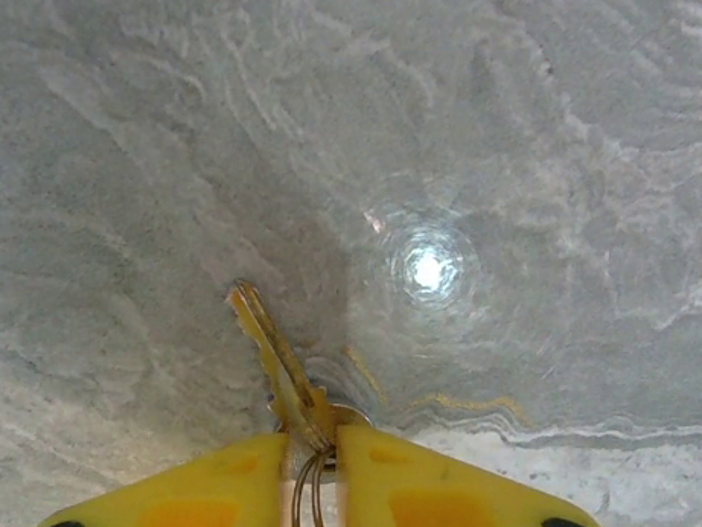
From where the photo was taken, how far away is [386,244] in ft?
0.279

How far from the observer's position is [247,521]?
6.5 cm

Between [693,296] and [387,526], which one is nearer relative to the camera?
[387,526]

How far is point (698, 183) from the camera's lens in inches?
3.87

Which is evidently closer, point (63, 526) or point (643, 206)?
point (63, 526)

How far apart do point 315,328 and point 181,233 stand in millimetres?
25

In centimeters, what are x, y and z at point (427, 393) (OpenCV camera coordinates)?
(1.2, 2.1, 10.0)

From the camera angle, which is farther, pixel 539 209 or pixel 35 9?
pixel 539 209

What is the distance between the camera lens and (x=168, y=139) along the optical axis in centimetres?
6.9

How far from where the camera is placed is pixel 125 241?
73mm

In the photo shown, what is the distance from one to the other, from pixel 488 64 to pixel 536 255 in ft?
0.103

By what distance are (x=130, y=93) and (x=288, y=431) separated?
0.181 ft

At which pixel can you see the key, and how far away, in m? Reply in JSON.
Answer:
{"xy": [276, 363], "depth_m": 0.086}

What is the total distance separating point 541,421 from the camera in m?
0.111

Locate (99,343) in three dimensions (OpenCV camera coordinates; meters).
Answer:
(-0.034, 0.011, 0.078)

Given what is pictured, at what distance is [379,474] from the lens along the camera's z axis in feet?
0.251

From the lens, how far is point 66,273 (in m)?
0.072
